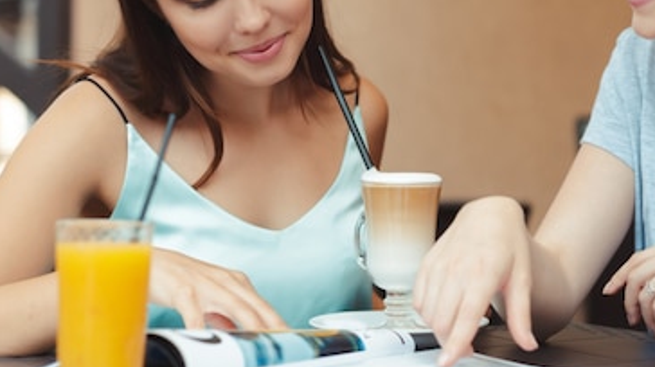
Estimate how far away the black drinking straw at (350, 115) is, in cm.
189.6
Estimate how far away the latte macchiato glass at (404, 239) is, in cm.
162.3
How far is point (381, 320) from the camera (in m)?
1.688
